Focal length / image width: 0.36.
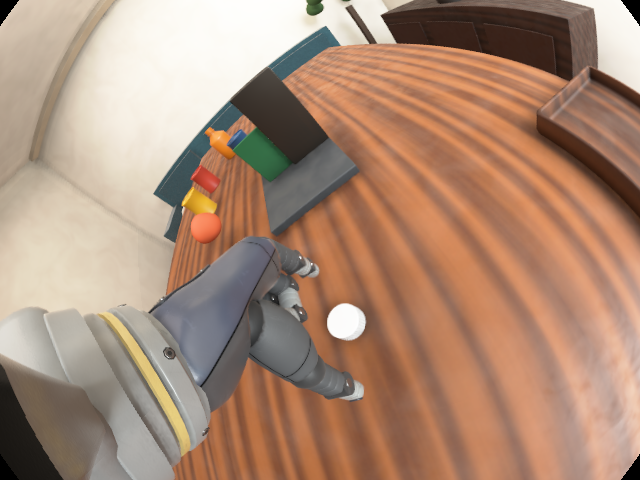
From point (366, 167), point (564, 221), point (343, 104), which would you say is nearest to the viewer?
point (564, 221)

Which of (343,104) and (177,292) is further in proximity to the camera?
(343,104)

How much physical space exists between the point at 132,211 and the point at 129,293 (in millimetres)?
1050

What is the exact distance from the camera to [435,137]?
262mm

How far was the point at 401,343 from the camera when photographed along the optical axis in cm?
17.8

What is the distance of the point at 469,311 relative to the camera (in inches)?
6.15

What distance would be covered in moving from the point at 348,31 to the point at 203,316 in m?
2.62

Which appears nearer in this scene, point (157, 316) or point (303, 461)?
point (157, 316)

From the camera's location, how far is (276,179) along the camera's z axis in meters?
0.42

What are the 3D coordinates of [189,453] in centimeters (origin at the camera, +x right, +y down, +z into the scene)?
(-22.8, 37.3, 23.4)

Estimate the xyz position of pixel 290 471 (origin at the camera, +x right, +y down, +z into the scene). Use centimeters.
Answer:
(-3.1, 24.6, 15.7)

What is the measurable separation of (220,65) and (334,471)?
2.51 m

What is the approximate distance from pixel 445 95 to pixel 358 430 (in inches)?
17.98

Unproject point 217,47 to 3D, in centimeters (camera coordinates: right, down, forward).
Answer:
(-93.0, -174.7, 144.5)

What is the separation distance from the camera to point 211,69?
5.175 feet

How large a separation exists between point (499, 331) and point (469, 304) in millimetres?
36

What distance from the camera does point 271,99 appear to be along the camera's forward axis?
0.31m

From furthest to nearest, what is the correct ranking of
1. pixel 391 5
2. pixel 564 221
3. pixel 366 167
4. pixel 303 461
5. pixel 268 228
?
pixel 391 5
pixel 268 228
pixel 366 167
pixel 303 461
pixel 564 221

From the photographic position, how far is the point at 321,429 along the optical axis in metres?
0.17

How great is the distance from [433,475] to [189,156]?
7.573ft

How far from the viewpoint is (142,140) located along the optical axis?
1.77 metres

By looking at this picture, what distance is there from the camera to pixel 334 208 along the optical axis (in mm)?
310

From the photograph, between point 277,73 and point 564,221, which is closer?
point 564,221
